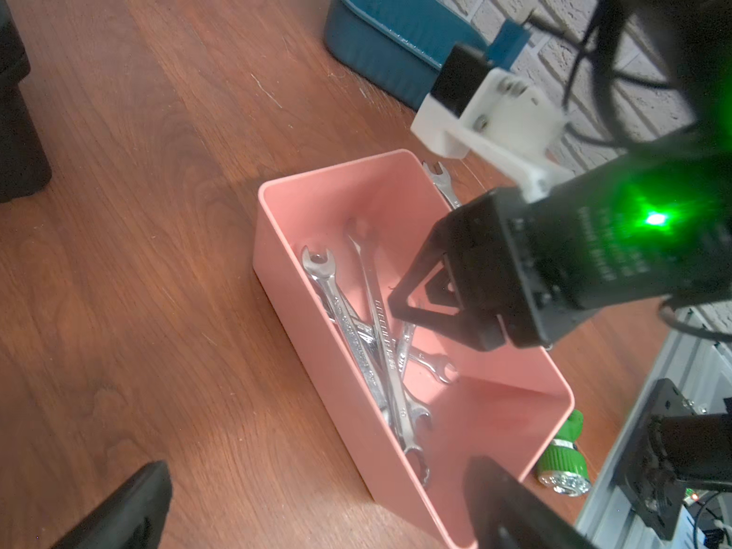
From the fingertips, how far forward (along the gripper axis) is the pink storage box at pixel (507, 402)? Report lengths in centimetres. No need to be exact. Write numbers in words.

Thirteen centimetres

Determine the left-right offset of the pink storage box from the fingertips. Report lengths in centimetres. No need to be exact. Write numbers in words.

Right sixteen centimetres

